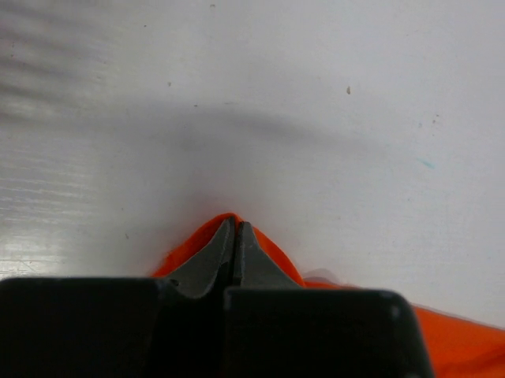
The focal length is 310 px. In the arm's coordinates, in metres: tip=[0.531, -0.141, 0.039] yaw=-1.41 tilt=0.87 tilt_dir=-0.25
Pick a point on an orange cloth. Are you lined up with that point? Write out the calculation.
Orange cloth: pixel (465, 348)
Where the gripper would land, going straight down: (223, 219)
Gap right in the image ~ 0.223 m
Gap up in the image ~ -0.132 m
Image right, in the arm's axes = (cos(yaw), sin(yaw)) = (cos(-1.41), sin(-1.41)) = (0.160, -0.987)
Image up, in the arm's axes = (-sin(yaw), cos(yaw)) = (0.987, 0.160)
Move = gap right * image right + gap up * image up = 0.223 * (0.160, -0.987) + (-0.132) * (0.987, 0.160) = (-0.095, -0.241) m
New position = tip + move = (0.531, -0.141) + (-0.095, -0.241) = (0.436, -0.382) m
Distance to move = sqrt((-0.095)**2 + (-0.241)**2) = 0.259 m
Lined up (within 0.02 m)? 0.259 >= 0.02, so no
